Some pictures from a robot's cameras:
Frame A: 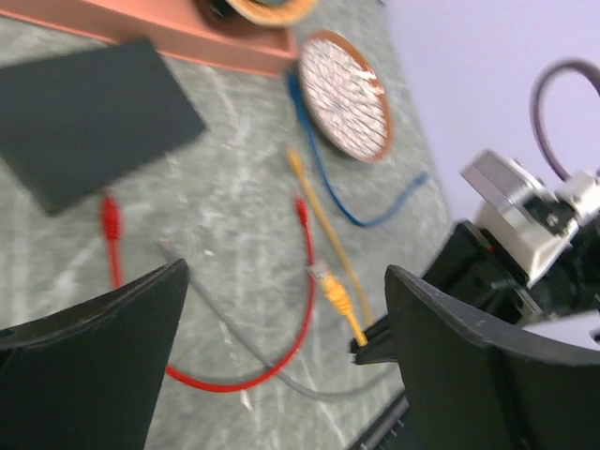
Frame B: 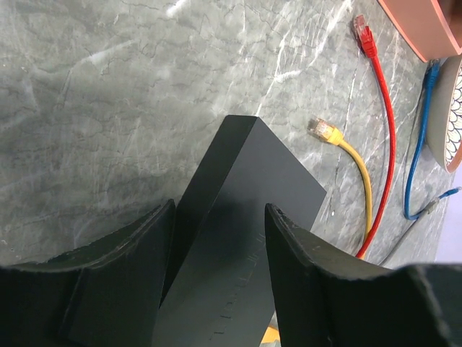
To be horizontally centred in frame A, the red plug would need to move right.
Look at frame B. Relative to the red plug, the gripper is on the left.
